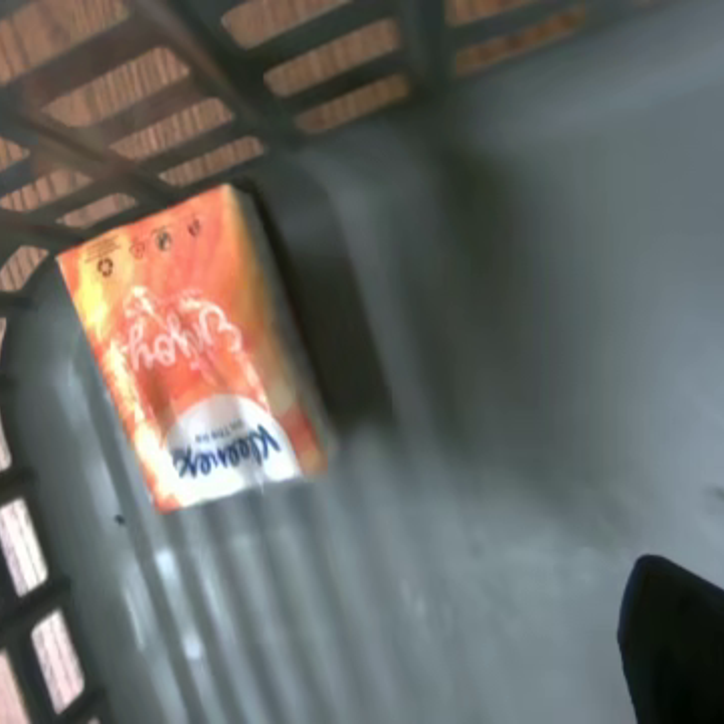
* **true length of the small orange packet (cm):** 7
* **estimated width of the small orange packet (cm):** 5
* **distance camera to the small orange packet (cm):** 16
